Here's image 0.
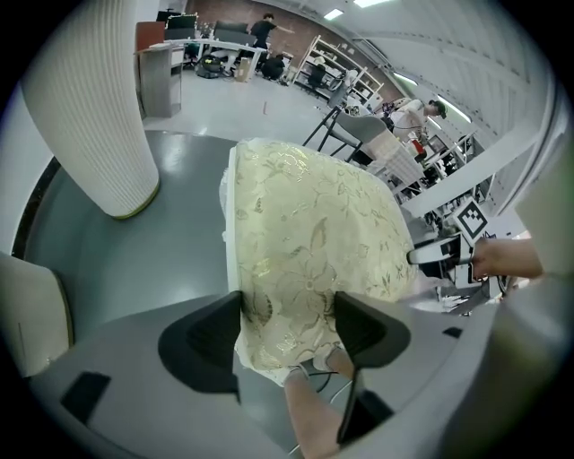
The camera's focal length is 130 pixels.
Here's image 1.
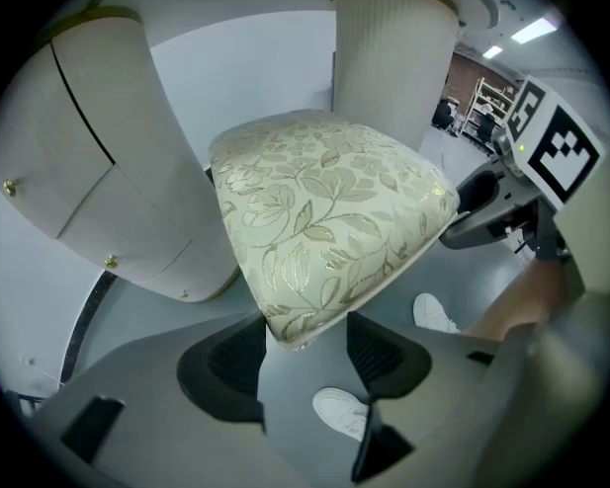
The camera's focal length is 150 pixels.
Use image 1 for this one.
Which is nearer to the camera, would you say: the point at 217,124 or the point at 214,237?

The point at 214,237, by the look of it.

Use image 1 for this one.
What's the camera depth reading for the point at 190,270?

It's roughly 37.2 cm from the lens.

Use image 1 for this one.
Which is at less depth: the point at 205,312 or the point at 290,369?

That's the point at 290,369.

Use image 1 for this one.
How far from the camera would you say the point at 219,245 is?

Roughly 43.5 cm from the viewpoint.

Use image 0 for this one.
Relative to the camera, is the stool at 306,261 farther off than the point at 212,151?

Nope

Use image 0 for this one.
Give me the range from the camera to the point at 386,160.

It's roughly 124.0 cm from the lens.

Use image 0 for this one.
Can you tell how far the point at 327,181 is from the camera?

Maybe 12.8 cm.

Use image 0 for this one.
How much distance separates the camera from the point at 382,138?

Roughly 127.3 cm from the viewpoint.

